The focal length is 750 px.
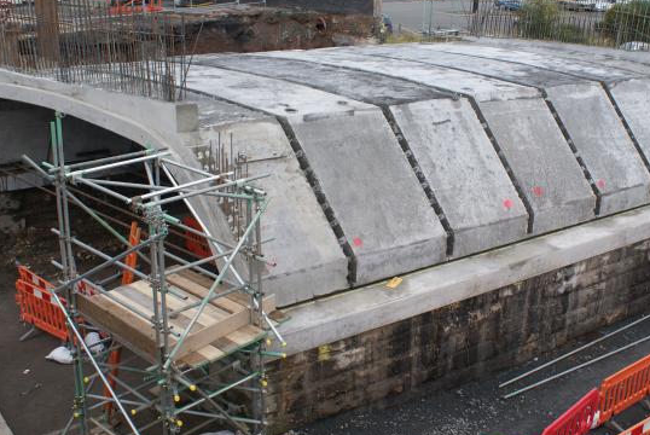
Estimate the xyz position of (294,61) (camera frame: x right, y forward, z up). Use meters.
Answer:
(-0.67, 16.38, 3.42)

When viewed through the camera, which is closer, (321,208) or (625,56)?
(321,208)

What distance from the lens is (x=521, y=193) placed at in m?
12.1

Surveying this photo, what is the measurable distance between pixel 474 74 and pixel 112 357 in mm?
8878

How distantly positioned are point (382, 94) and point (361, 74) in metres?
2.15

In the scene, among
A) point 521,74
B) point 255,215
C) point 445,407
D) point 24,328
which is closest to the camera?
point 255,215

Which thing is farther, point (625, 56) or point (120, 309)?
point (625, 56)

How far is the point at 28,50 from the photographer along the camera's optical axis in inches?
524

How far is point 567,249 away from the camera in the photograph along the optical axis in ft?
37.9

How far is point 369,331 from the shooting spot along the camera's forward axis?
971cm

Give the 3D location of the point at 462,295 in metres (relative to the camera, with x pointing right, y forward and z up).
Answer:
(1.93, 10.47, -1.10)

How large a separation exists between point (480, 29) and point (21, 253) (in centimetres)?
1354

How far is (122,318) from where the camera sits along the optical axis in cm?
824

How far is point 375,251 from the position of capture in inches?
408

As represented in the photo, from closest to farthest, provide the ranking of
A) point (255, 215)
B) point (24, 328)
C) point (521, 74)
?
1. point (255, 215)
2. point (24, 328)
3. point (521, 74)

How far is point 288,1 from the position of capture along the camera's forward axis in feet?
91.8

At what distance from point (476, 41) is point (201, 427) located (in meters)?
14.6

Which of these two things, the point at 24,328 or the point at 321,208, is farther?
the point at 24,328

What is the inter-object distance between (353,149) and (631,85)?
7.20 m

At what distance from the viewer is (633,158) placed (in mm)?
13739

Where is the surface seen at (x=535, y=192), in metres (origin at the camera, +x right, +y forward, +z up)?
(3.49, 12.20, 0.41)

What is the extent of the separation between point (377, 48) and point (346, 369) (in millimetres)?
11252

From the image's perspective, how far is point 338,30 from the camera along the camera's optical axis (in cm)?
2661
